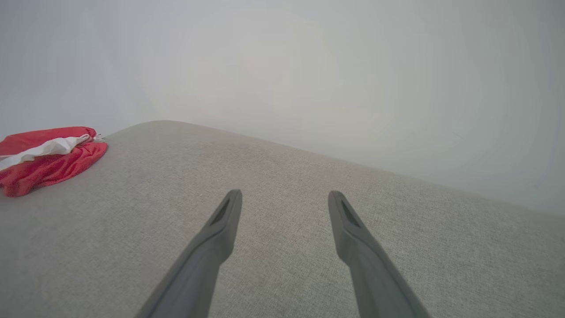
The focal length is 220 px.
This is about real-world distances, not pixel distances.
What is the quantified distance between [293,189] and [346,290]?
12.8cm

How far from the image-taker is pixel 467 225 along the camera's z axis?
0.224 meters

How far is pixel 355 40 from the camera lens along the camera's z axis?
1.215 ft

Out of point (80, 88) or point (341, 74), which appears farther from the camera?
point (80, 88)

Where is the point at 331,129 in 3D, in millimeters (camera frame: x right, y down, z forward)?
(106, -60, 473)

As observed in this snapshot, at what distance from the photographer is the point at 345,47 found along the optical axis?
0.383 meters

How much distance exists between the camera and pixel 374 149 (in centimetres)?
44.9

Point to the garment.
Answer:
(44, 157)

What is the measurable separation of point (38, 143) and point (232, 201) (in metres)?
0.494

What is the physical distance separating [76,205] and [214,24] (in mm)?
432

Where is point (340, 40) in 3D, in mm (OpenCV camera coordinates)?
(102, -205, 380)

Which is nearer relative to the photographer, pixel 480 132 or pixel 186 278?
pixel 186 278

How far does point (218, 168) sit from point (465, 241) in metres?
0.299

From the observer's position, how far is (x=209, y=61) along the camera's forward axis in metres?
0.542

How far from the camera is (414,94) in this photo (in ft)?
1.221

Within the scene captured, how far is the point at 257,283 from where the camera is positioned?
6.99 inches

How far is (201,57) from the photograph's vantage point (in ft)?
1.803

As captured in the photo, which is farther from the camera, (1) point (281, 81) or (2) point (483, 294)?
(1) point (281, 81)
